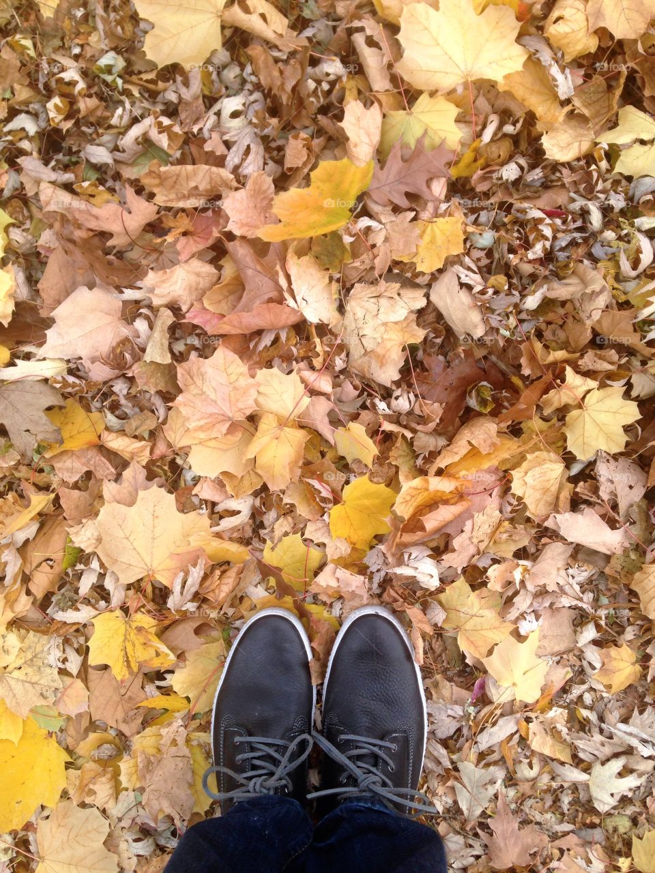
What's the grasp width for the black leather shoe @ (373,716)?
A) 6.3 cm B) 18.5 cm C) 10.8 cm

C)

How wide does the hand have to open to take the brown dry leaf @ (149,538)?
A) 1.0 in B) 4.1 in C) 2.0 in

B)

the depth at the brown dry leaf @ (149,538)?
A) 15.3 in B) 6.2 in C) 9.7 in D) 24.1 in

D)

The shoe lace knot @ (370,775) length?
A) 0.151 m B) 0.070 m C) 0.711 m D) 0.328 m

A)

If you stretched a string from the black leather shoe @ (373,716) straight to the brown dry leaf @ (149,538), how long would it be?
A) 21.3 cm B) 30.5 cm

B)

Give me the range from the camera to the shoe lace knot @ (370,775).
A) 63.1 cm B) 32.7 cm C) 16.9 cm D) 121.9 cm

A)

